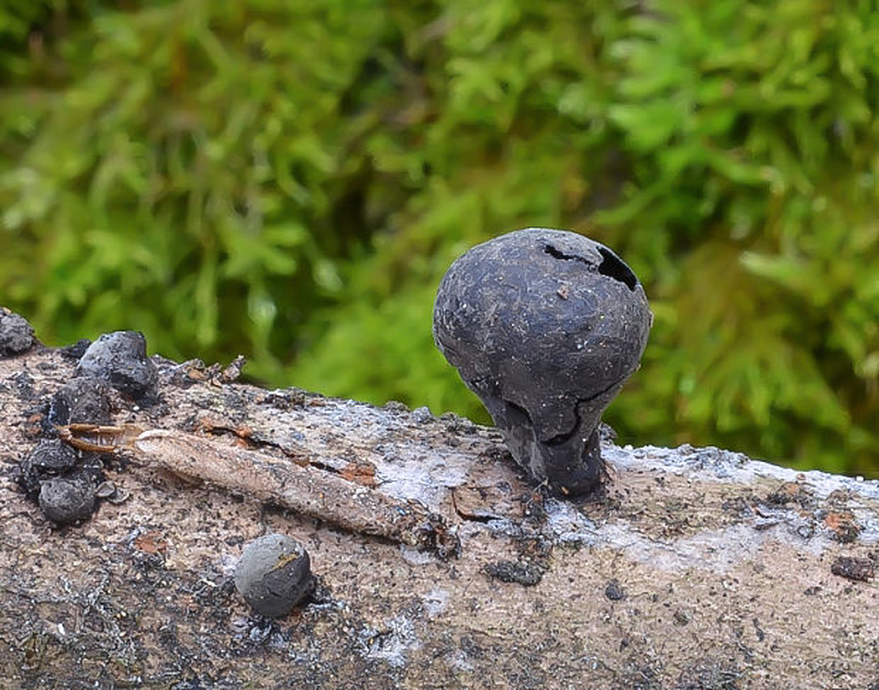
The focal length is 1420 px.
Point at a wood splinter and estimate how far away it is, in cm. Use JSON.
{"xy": [274, 483], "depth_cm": 11.3}
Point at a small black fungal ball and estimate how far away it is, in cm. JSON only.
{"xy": [545, 345], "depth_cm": 10.6}
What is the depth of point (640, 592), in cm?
11.1
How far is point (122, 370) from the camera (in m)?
0.121
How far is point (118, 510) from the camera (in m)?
0.113
